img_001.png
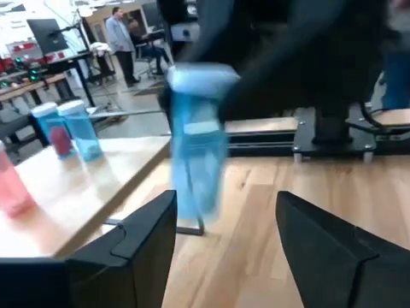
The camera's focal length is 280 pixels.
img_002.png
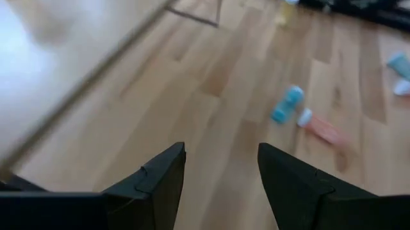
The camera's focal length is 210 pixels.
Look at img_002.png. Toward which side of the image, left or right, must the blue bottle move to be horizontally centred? left
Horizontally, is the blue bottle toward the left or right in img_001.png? left
